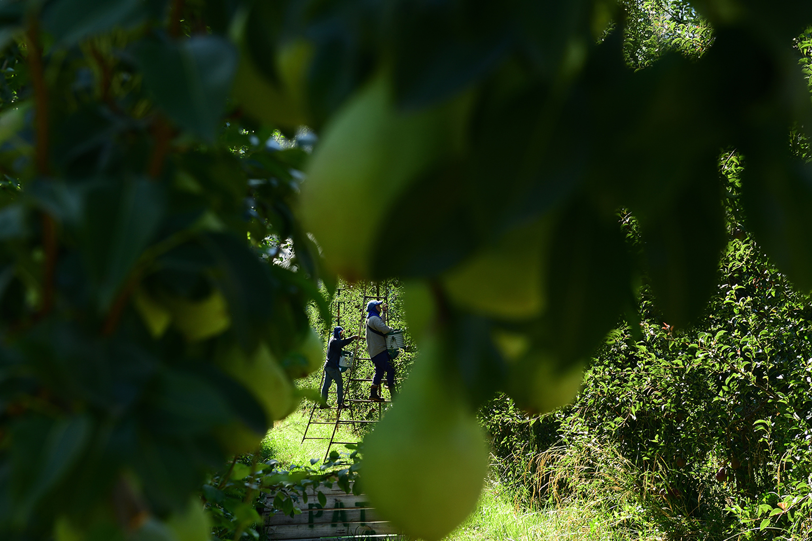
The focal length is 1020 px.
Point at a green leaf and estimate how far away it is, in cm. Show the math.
Position in the image: (685, 246)
Opposite edges: (672, 324), (700, 164)
Size in pixels = sqrt((700 - 672)^2 + (324 - 164)^2) = 162 px
Actual size ≈ 6.8 cm
Depth = focal length * actual size / size in pixels = 1020 * 6.8 / 162 = 42.8 cm
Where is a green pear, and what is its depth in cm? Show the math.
Position in the image: (372, 169)
Opposite edges: (320, 246), (464, 95)
Size in pixels = sqrt((464 - 320)^2 + (246 - 95)^2) = 209 px
Actual size ≈ 8.6 cm
Depth = focal length * actual size / size in pixels = 1020 * 8.6 / 209 = 42.0 cm
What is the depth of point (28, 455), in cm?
43.0
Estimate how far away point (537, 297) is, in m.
0.424
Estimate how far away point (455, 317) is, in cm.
43.2
